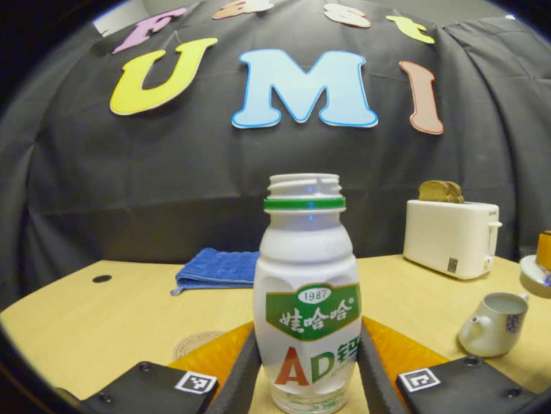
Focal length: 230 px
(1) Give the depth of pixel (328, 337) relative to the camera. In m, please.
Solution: 0.085
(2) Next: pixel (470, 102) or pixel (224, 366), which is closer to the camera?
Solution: pixel (224, 366)
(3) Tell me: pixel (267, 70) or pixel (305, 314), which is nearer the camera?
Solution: pixel (305, 314)
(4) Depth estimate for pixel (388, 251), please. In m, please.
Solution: 0.544
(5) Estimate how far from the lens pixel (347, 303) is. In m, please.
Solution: 0.089
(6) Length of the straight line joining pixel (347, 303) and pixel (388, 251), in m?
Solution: 0.539
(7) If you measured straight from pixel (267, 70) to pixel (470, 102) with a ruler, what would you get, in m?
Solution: 0.760
